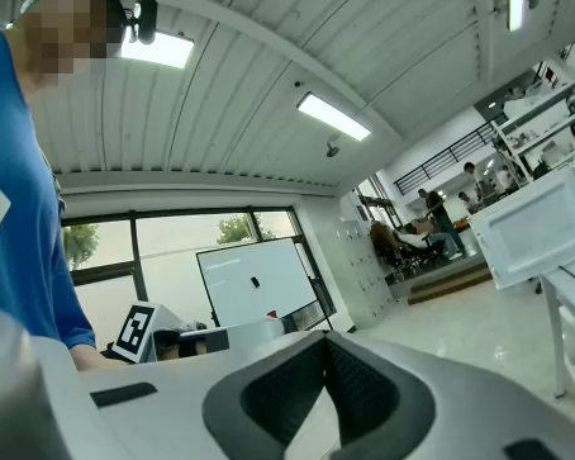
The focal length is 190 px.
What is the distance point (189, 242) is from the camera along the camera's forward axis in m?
2.584

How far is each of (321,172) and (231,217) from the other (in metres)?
1.832

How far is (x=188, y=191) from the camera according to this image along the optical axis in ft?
8.185

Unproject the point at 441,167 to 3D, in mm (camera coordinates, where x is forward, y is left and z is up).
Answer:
(3405, -3461, 1499)

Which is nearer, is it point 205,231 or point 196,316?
point 196,316

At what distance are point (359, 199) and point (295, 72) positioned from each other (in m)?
3.489

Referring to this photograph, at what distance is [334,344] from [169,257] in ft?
9.028

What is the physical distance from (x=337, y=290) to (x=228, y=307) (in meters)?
1.983

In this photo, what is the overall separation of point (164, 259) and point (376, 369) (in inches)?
109.19

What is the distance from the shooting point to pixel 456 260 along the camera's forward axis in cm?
247.3

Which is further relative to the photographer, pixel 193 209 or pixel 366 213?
pixel 366 213

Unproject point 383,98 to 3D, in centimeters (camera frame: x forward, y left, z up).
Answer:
(206.1, -120.0, 179.6)

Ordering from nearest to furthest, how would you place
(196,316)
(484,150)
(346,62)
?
(346,62), (196,316), (484,150)

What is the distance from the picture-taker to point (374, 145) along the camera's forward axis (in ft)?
9.986

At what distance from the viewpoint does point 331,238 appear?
308.5cm

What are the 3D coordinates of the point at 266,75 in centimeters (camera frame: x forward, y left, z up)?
(153.4, 24.6, 143.3)

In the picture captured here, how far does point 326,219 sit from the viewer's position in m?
3.718

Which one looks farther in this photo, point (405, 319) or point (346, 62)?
point (405, 319)

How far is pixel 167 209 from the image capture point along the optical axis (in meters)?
2.575

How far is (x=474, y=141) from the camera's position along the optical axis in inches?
107.73

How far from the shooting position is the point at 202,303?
2.288 metres

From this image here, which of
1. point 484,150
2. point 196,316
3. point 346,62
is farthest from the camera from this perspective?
point 484,150

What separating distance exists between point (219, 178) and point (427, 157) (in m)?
4.430
